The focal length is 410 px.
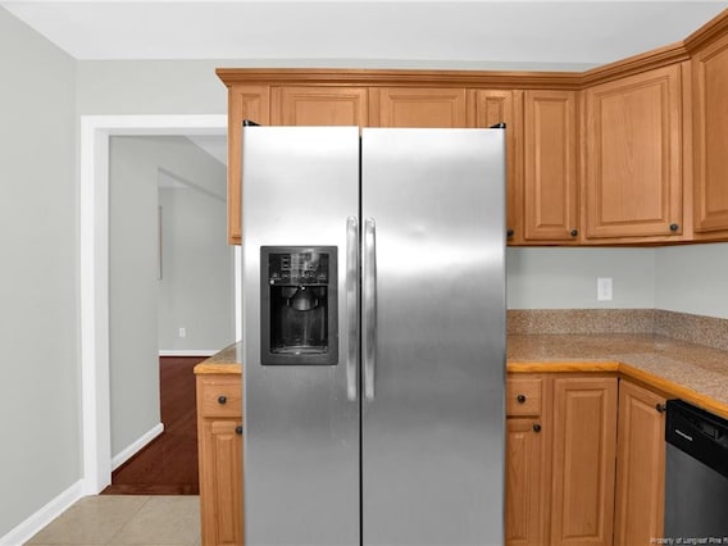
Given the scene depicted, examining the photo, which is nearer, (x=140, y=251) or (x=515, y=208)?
(x=515, y=208)

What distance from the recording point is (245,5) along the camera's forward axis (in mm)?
1887

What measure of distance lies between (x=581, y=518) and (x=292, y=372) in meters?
1.33

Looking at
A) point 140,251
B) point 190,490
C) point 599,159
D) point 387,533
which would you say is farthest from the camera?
point 140,251

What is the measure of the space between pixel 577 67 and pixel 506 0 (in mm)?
776

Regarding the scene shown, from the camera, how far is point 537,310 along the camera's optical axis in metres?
2.33

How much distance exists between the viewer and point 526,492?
1.69 m

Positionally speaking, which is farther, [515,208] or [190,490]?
[190,490]

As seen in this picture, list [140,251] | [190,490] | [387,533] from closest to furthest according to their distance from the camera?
[387,533] → [190,490] → [140,251]

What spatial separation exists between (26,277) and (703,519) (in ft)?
9.34

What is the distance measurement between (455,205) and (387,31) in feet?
3.61

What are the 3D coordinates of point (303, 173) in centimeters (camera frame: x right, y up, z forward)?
(-23, 37, 157)

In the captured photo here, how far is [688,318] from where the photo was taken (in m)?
2.06

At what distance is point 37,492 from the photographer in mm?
2110

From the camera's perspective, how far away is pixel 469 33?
2.07 meters

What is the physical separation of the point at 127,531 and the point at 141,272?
1.66 m

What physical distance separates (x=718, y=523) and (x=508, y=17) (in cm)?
209

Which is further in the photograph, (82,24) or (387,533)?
(82,24)

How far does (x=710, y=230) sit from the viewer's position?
1615 millimetres

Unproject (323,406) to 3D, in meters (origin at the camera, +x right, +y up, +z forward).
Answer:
(-0.15, -0.51, 1.58)

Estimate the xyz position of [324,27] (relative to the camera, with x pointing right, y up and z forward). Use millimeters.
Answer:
(-191, 1209, 2049)

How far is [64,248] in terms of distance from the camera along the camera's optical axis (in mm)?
2312

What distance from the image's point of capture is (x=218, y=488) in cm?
171
